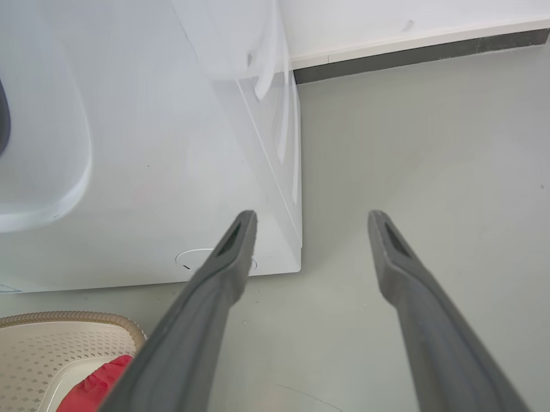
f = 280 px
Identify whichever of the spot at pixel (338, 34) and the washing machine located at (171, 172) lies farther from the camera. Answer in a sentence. Depth comparison of the spot at pixel (338, 34) and the washing machine located at (171, 172): the farther is the spot at pixel (338, 34).
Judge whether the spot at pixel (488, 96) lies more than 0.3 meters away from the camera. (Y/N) Y
